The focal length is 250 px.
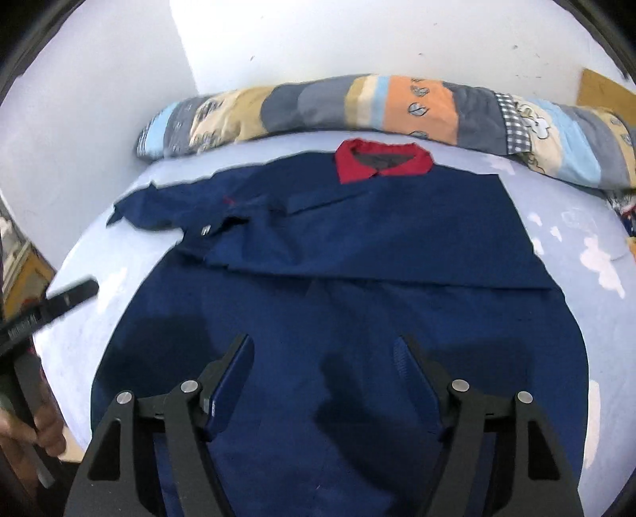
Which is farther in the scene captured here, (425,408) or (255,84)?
(255,84)

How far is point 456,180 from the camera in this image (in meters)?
0.32

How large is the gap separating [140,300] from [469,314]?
0.38 metres

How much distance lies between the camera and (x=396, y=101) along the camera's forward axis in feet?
1.35

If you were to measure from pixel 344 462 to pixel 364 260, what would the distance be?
192mm

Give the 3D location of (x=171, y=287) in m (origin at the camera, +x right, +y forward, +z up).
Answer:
(-0.191, 0.268, -0.018)

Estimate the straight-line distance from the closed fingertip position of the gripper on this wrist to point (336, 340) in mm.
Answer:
74

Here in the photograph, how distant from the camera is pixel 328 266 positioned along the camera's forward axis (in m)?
0.26

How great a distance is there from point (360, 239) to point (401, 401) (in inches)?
7.04

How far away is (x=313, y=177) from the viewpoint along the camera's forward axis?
14.88 inches

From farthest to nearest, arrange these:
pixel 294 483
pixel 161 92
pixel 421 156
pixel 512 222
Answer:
pixel 161 92
pixel 421 156
pixel 512 222
pixel 294 483

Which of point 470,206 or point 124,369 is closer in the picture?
point 124,369

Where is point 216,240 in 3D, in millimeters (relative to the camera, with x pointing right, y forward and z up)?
(-144, 311, 44)

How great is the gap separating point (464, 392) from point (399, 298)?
158 mm

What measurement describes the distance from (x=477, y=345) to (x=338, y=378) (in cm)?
12.3

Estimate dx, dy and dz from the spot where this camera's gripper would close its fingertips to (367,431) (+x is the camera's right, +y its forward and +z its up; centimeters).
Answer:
(3.2, 2.1, -7.9)

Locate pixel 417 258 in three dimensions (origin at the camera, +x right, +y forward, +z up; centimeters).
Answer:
(10.0, 24.5, 1.6)

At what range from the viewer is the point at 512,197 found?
0.30m

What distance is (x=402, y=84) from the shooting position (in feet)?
1.36

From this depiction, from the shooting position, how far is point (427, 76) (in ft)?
2.17

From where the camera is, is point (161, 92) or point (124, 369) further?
point (161, 92)

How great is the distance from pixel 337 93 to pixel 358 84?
0.195 feet

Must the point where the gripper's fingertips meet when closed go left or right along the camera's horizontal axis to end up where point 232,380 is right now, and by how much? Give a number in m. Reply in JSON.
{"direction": "left", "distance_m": 0.035}

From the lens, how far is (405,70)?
26.41 inches

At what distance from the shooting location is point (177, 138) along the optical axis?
0.58 meters

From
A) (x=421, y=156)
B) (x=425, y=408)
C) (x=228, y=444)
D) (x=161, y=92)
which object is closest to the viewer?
(x=425, y=408)

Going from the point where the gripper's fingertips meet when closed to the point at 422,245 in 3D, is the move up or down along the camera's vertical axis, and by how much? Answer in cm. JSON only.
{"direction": "up", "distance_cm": 6.7}
